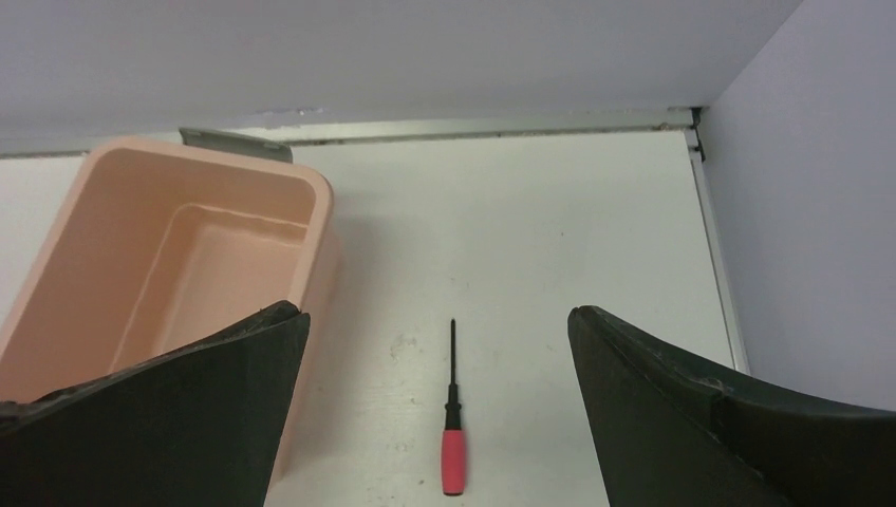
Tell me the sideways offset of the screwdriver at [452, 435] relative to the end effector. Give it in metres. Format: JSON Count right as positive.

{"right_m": 0.01}

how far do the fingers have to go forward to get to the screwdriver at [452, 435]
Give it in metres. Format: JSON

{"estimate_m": 0.06}

